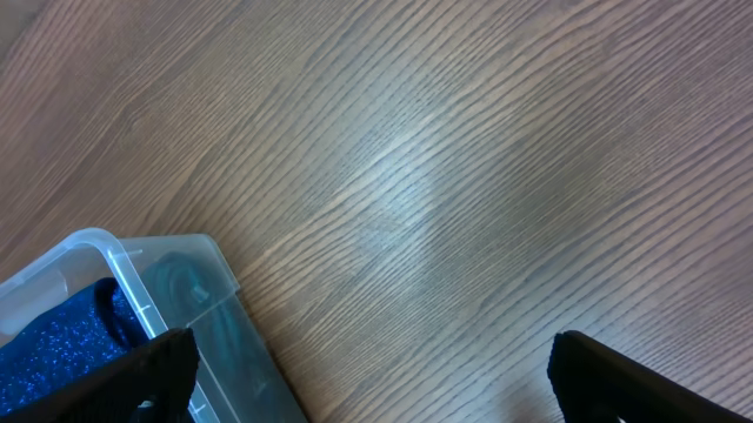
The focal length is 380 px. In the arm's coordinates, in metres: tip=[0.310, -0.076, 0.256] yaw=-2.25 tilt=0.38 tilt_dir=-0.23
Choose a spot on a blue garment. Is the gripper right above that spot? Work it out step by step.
Blue garment: at (79, 335)
Where the gripper would land: (424, 223)
Error right in the picture ≈ -0.284 m
Error up in the picture ≈ -0.093 m
Picture right, in the arm's axes = (cos(yaw), sin(yaw)) = (cos(-2.25), sin(-2.25)) = (-0.628, -0.778)
Picture up, in the arm's axes = (-sin(yaw), cos(yaw)) = (0.778, -0.628)
Move = error right · picture right + error up · picture up = -0.284 · (-0.628, -0.778) + (-0.093) · (0.778, -0.628) = (0.106, 0.279) m
Goal = tip + move = (0.310, -0.076) + (0.106, 0.279) = (0.416, 0.203) m
Length of the move = √(0.106² + 0.279²) = 0.298 m
Lined up (within 0.02 m)? 0.298 ≥ 0.02, so no
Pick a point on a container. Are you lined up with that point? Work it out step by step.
Container: at (241, 393)
Where the gripper would land: (424, 223)
Error right in the picture ≈ -0.160 m
Error up in the picture ≈ -0.155 m
Picture right, in the arm's axes = (cos(yaw), sin(yaw)) = (cos(-2.25), sin(-2.25)) = (-0.628, -0.778)
Picture up, in the arm's axes = (-sin(yaw), cos(yaw)) = (0.778, -0.628)
Move = error right · picture right + error up · picture up = -0.160 · (-0.628, -0.778) + (-0.155) · (0.778, -0.628) = (-0.020, 0.222) m
Goal = tip + move = (0.310, -0.076) + (-0.020, 0.222) = (0.290, 0.146) m
Length of the move = √((-0.020)² + 0.222²) = 0.223 m
Lined up (within 0.02 m)? 0.223 ≥ 0.02, so no
